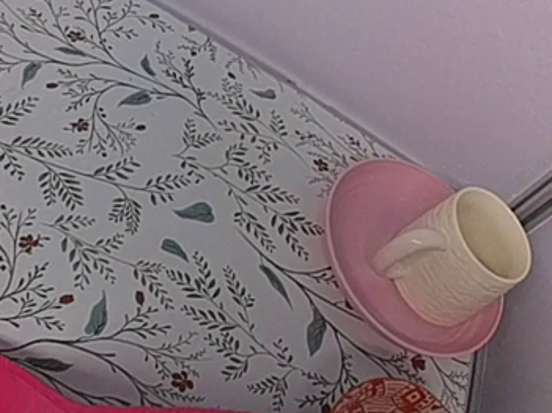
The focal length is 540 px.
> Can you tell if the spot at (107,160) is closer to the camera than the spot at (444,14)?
Yes
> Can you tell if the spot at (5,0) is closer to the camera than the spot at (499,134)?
Yes
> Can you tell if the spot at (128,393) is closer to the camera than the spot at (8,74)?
Yes
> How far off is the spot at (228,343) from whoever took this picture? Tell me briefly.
The distance from the camera to the spot at (228,343) is 0.363 m.
